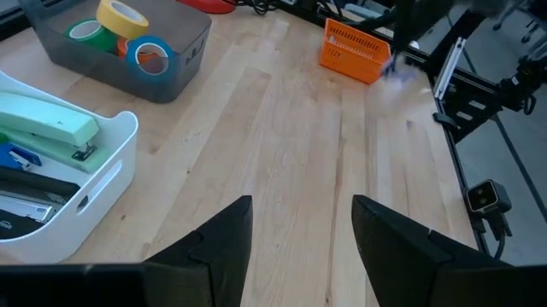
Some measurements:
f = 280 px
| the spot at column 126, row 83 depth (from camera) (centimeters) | 36.1 |
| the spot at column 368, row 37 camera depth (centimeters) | 61.1 |
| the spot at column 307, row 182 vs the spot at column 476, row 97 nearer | spot at column 307, row 182 |
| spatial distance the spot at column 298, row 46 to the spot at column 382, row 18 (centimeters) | 23.3 |
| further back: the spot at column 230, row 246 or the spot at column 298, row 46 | spot at column 298, row 46 |
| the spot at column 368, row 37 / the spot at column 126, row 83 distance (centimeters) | 50.2 |
